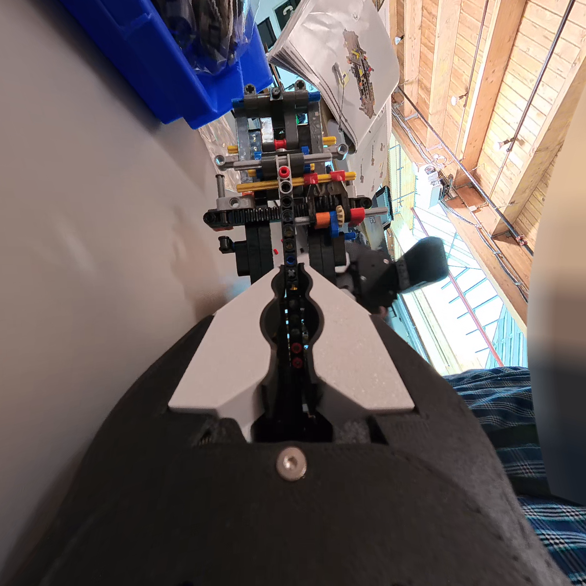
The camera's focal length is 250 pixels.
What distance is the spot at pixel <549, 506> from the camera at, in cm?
about 21.3cm

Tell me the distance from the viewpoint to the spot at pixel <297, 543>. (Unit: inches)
about 1.6in

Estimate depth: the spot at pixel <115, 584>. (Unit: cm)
about 3.6cm

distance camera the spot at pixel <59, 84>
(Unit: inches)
about 5.3in

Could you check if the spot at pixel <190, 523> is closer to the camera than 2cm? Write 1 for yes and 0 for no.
0

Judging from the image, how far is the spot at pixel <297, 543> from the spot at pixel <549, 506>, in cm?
about 31.6cm

